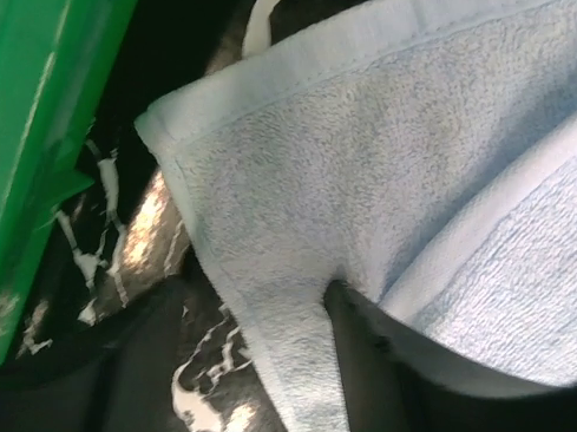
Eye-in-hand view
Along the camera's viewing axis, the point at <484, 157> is 0.134 meters out.
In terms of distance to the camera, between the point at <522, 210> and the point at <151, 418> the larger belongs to the point at <522, 210>.
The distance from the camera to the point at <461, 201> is 0.138 meters.
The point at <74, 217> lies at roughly 0.147 meters from the camera.
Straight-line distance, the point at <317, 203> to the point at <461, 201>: 0.042 meters.
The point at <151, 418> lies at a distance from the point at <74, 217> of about 0.073 meters.
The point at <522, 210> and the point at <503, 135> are 0.023 meters apart.
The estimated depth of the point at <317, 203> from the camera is 0.140 meters.
